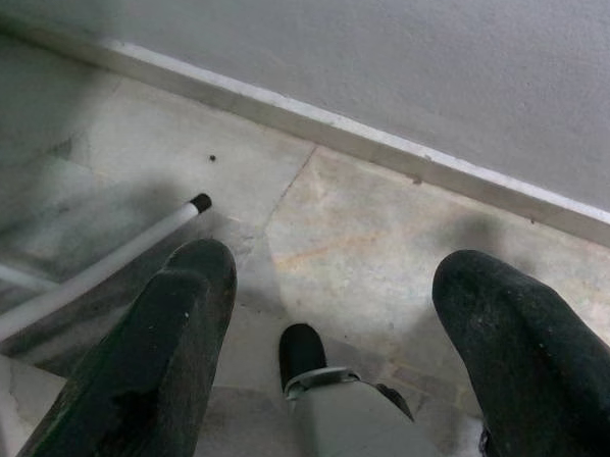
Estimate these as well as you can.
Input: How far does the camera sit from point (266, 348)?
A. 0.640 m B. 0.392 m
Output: A.
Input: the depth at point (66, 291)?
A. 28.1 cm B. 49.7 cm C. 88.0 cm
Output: B.
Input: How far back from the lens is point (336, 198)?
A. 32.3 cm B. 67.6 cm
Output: B.
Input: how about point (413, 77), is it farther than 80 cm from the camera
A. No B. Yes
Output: A.
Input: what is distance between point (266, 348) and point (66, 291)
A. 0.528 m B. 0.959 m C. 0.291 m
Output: C.
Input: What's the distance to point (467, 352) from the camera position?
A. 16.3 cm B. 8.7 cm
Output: B.
